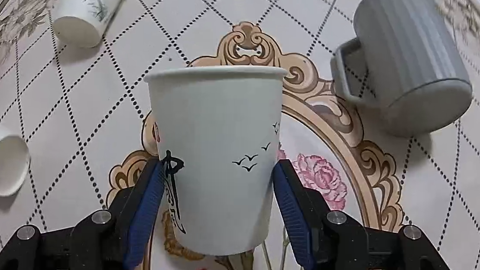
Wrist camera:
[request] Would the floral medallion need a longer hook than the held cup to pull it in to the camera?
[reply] yes
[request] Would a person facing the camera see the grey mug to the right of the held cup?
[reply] no
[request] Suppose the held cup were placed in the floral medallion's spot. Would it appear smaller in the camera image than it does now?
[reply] yes
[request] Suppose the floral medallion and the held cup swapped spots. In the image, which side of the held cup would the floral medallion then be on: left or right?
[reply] left
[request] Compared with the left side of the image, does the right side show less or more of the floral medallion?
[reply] more
